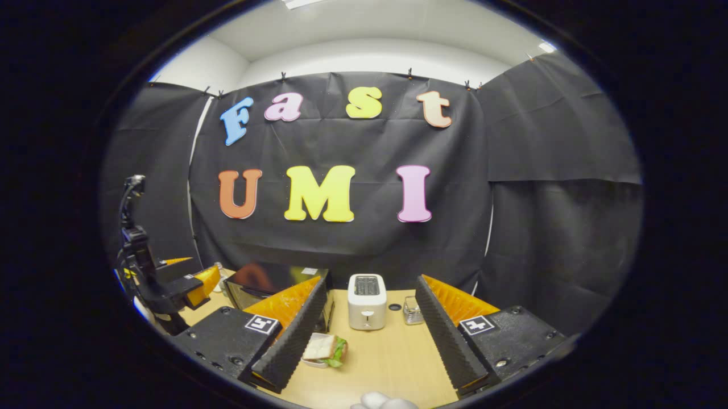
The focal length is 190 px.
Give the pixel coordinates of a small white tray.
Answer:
(316,364)

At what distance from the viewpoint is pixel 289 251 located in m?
0.879

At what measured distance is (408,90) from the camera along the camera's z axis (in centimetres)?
86.6

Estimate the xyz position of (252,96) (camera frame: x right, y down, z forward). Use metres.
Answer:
(-0.738, -0.833, 0.792)

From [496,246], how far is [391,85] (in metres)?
1.216

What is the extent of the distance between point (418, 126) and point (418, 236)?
25.94 inches

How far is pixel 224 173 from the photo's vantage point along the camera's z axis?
0.852 m

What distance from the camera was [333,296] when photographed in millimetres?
698

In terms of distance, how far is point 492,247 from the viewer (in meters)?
0.812

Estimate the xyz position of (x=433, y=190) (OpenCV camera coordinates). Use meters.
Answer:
(0.340, -0.103, 0.862)

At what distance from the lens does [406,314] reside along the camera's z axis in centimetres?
53.7

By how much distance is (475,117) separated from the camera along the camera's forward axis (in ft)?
2.737

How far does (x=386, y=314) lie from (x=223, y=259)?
1044mm

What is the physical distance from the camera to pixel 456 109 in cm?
85.1

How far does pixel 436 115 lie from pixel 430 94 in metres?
0.189

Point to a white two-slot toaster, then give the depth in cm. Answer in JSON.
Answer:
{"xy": [367, 309], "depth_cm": 48.1}
